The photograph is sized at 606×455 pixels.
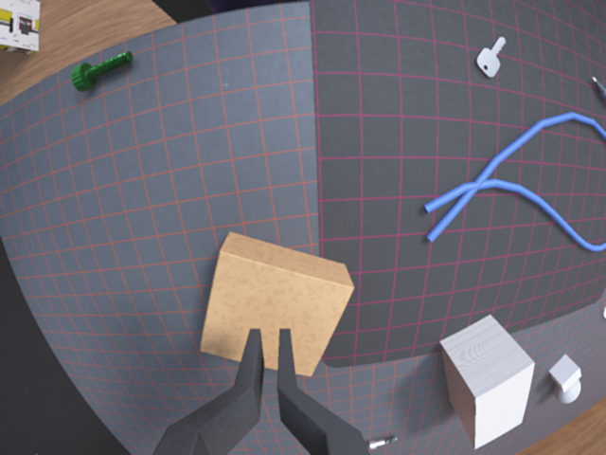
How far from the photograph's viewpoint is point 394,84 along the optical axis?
166 mm

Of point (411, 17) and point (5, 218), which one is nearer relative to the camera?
point (411, 17)

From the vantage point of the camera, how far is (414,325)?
8.87 inches

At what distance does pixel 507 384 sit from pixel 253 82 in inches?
10.86

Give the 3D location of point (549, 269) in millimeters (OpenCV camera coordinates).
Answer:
(243, 41, 220)

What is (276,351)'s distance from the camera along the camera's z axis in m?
0.18

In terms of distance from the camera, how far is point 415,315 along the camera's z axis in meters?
0.22

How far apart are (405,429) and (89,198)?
394 millimetres

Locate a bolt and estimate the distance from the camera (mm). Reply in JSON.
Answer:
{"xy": [88, 73], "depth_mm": 138}

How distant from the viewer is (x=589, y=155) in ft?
0.61

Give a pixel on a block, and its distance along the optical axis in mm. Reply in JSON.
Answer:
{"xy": [487, 379], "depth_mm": 176}

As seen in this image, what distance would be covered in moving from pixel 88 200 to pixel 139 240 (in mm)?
51

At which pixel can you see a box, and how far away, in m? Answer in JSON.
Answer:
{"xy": [274, 301], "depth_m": 0.171}

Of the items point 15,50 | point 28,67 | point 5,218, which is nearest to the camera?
point 5,218

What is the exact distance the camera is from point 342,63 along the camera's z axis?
16.0 centimetres

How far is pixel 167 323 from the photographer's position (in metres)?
0.21

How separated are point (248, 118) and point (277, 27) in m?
0.06

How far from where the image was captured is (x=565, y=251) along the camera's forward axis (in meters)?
0.22

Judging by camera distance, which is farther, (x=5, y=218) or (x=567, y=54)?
(x=5, y=218)

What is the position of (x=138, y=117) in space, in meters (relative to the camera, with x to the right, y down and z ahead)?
(-0.106, -0.071, 0.163)

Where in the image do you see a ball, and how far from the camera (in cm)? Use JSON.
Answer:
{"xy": [567, 393], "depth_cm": 25.9}

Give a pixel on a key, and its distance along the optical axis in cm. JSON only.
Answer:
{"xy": [490, 59], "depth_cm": 15.7}
